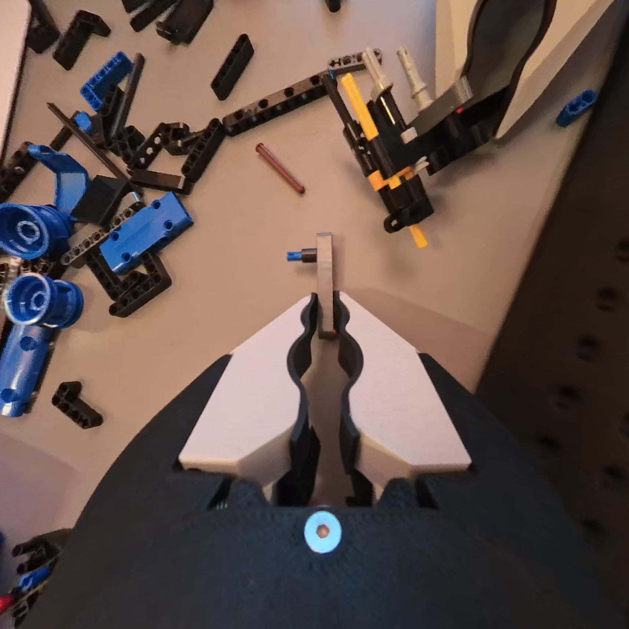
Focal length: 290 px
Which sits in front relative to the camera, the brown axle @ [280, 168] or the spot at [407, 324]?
The spot at [407, 324] is in front.
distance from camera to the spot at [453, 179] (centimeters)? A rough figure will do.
16cm or so.
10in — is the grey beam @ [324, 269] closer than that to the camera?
Yep.
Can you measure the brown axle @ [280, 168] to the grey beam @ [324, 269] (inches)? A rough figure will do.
They're about 3in apart.
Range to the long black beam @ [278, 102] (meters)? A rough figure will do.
Estimated at 0.18m.
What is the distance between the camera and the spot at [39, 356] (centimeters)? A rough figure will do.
About 18cm from the camera.
